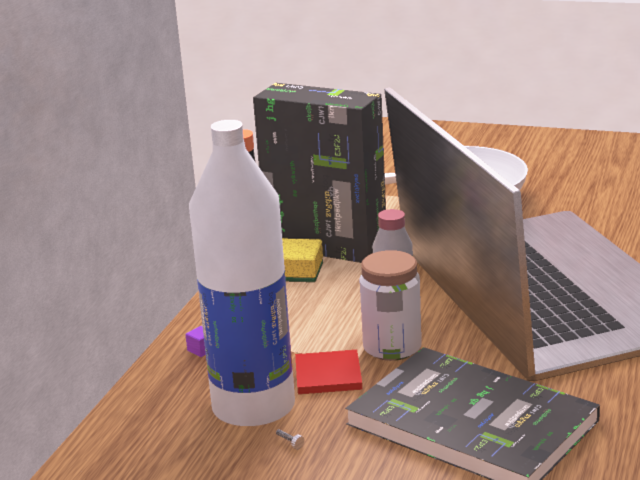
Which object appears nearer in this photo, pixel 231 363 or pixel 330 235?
pixel 231 363

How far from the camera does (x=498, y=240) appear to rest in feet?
4.244

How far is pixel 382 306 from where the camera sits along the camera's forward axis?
4.415ft

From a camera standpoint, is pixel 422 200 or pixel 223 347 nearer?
pixel 223 347

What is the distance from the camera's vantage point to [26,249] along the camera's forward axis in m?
1.764

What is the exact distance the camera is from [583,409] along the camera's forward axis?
1238mm

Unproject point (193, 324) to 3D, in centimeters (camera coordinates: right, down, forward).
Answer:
(-15.0, 10.0, 148.2)

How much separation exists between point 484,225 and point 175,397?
1.235 feet

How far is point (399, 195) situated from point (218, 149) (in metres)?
0.445

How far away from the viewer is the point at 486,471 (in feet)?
3.864

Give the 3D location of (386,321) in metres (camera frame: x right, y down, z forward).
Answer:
(0.072, 0.088, 1.353)

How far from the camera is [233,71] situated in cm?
519.2

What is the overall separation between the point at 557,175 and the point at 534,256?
0.963 ft

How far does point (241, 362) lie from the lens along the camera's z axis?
49.18 inches

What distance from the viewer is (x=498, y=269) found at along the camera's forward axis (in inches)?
51.84

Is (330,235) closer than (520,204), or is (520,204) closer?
(520,204)

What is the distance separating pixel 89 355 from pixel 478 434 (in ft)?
2.995

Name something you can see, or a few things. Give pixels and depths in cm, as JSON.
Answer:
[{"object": "tile", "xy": [328, 372], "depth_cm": 134.9}, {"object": "bolt", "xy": [294, 440], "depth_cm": 123.3}]
